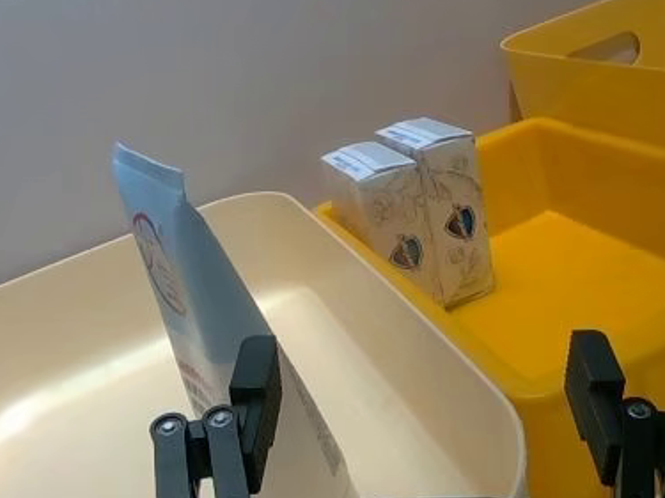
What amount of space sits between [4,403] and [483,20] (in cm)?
41.0

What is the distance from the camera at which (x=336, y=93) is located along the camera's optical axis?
48.0cm

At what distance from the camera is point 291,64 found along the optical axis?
46.5 centimetres

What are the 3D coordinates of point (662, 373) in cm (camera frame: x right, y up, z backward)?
(11.8, -4.5, -24.1)

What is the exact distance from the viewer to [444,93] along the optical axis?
19.87 inches

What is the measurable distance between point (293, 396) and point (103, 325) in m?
0.26

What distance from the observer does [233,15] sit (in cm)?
44.4

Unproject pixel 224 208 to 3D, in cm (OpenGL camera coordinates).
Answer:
(-7.1, 2.7, -47.4)

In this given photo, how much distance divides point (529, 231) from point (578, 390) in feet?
1.03

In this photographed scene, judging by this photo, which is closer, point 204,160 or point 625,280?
point 625,280

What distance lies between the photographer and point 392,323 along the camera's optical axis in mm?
314

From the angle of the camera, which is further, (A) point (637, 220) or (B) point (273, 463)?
(A) point (637, 220)

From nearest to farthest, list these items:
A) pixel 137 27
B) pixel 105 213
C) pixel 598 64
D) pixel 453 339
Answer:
pixel 453 339 < pixel 598 64 < pixel 137 27 < pixel 105 213

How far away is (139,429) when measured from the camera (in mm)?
410

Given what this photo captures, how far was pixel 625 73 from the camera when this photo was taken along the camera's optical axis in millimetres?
365

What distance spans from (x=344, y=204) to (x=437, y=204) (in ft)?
0.17

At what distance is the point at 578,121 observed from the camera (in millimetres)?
429
